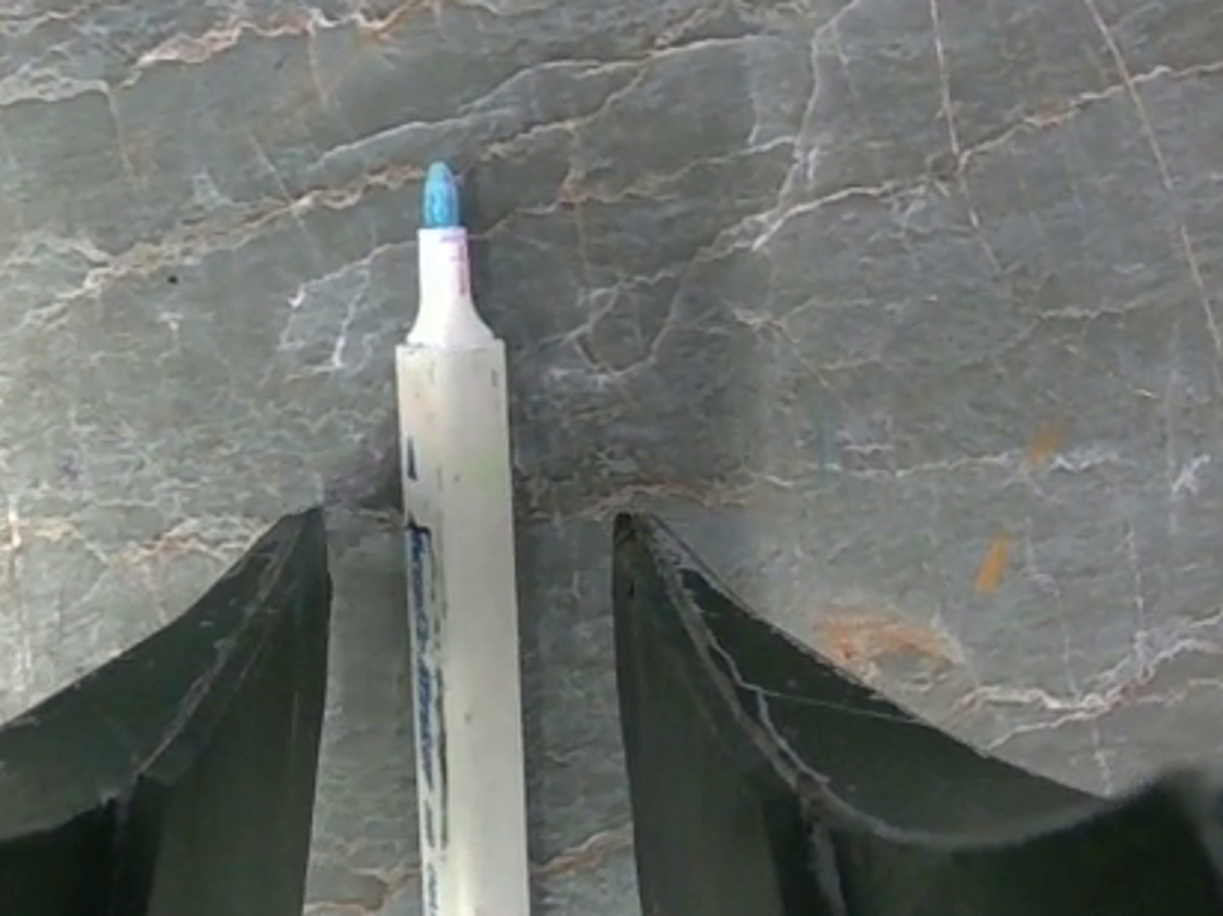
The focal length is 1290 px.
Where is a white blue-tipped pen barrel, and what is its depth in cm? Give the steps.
Pixel: (456, 658)
Edges: (410, 631), (520, 625)
Size in pixels = √((520 - 410)² + (631 - 625)²) = 110 px
Real size ≈ 1.3 cm
Distance from the camera = focal length · real size / size in pixels = 1290 · 1.3 / 110 = 15.2 cm
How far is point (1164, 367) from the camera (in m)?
0.159
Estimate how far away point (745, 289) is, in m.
0.156
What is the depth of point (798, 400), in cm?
15.8
